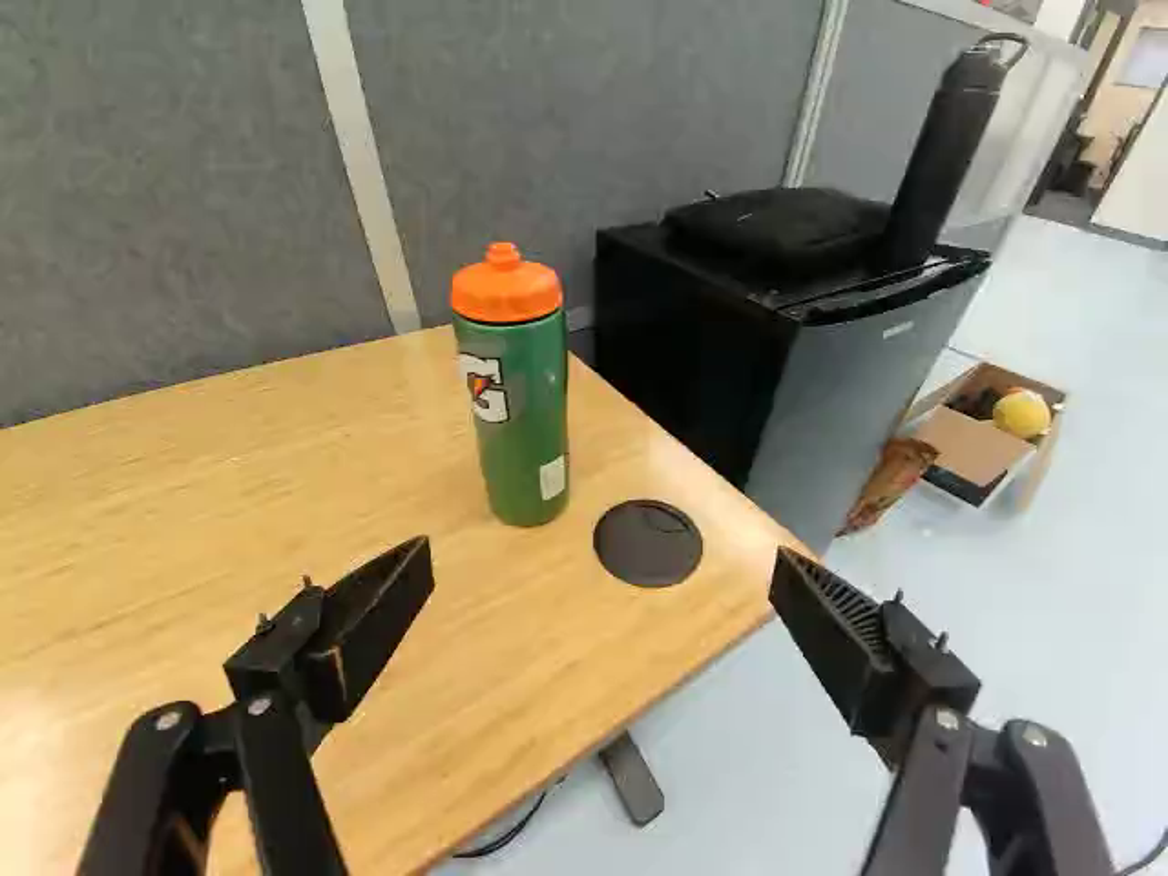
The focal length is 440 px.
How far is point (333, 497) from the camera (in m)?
0.39
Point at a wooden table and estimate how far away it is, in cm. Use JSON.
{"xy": [239, 473], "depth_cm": 41.4}
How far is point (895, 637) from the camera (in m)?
0.12
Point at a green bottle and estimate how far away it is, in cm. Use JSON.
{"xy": [524, 413], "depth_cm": 29.7}
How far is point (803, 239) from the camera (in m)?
0.59
